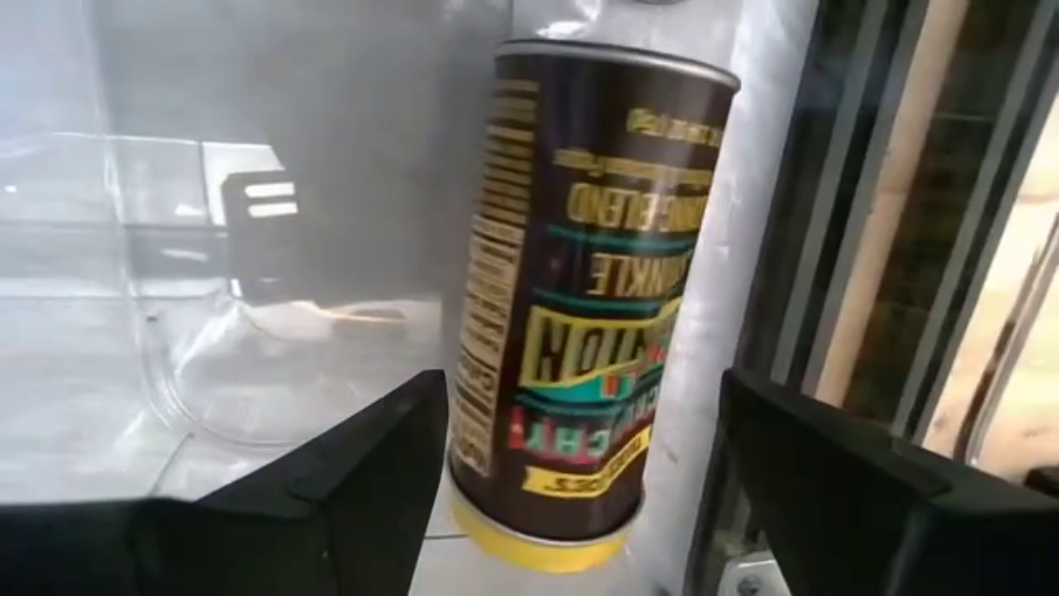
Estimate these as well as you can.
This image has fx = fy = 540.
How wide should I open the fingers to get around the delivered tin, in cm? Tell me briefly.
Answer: That'd be about 4.1 centimetres.
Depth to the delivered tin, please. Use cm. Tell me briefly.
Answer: That's 9.1 centimetres.
